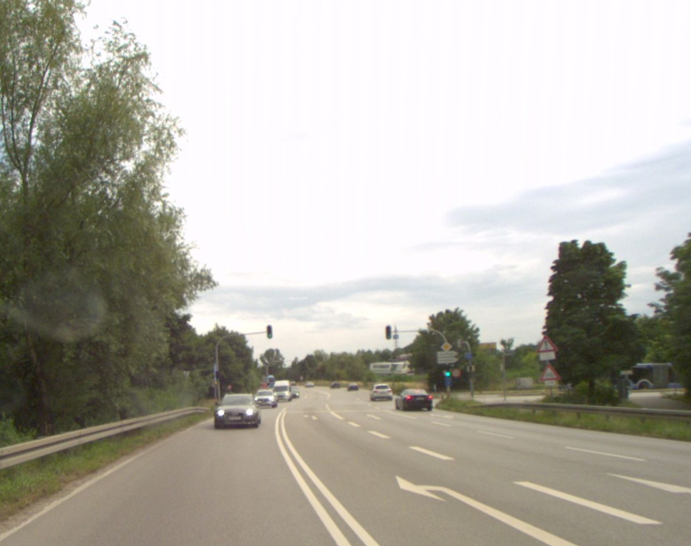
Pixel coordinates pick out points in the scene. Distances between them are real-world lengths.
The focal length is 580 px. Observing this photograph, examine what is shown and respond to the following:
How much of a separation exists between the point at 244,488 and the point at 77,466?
3436 mm

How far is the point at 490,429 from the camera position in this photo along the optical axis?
77.5 ft

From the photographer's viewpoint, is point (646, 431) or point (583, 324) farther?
point (583, 324)

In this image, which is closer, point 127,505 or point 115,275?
point 127,505

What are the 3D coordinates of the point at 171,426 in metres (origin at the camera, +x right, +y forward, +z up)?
(-7.07, 21.97, -6.05)

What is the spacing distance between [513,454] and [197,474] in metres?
8.25

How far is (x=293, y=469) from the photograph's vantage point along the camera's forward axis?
11.6 metres

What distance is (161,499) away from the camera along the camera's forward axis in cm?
808

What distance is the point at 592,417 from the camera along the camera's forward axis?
2424 cm

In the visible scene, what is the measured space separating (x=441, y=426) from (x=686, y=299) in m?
17.8

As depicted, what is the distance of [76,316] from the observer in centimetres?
1606

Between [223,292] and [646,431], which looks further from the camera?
[223,292]

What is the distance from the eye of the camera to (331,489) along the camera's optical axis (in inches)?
367

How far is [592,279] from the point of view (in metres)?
42.4

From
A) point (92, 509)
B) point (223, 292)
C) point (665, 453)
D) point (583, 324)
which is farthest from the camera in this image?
point (583, 324)

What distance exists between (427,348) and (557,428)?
53499 millimetres

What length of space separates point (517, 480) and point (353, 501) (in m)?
3.84

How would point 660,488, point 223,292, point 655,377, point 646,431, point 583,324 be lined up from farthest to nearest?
point 655,377
point 583,324
point 223,292
point 646,431
point 660,488

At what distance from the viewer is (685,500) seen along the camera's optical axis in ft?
29.8

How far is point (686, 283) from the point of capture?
3757 centimetres

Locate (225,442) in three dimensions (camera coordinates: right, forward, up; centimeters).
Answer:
(-385, 1769, -534)

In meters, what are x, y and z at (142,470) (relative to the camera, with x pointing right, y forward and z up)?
(-4.30, 11.24, -4.09)

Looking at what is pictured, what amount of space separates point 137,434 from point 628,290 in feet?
114
